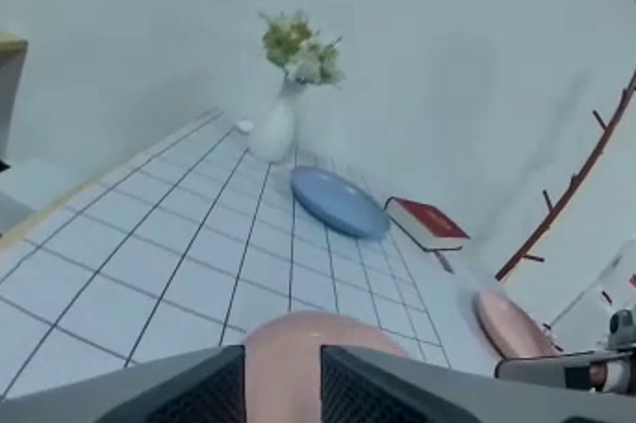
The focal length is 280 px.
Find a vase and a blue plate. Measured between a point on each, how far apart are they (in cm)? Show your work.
Vase: at (271, 138), depth ≈ 61.8 cm
Blue plate: at (325, 195), depth ≈ 62.8 cm
Offset in the image plane ≈ 17.8 cm
Depth offset = 62.8 - 61.8 = 1.0 cm
Total distance = sqrt(offset in the image plane^2 + depth offset^2) = sqrt(17.8^2 + 1.0^2) = 17.8 cm
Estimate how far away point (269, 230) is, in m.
0.423
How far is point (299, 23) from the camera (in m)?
0.539
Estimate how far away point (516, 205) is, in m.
1.011
